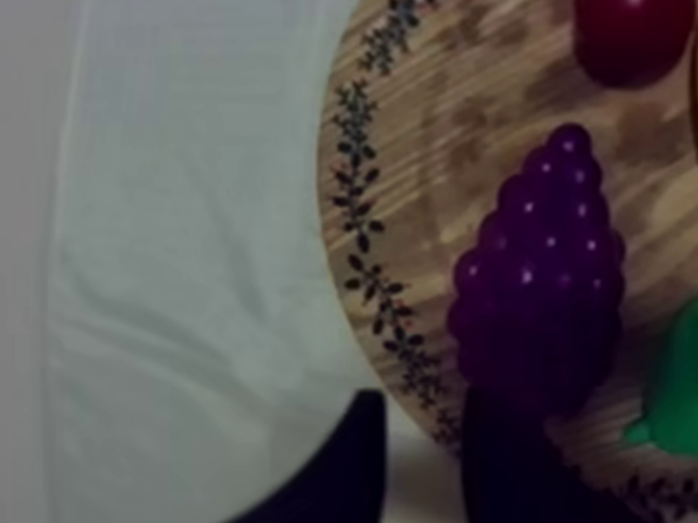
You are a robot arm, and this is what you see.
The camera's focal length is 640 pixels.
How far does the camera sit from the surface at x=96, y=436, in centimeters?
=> ~43.4 centimeters.
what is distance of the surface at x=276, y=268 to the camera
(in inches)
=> ~13.6 inches.
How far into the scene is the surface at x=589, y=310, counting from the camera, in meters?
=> ~0.226 meters.
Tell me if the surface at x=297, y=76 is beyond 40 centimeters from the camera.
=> Nope.
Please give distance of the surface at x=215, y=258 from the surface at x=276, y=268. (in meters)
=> ~0.043 meters.
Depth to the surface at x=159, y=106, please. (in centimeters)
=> ~37.9 centimeters.
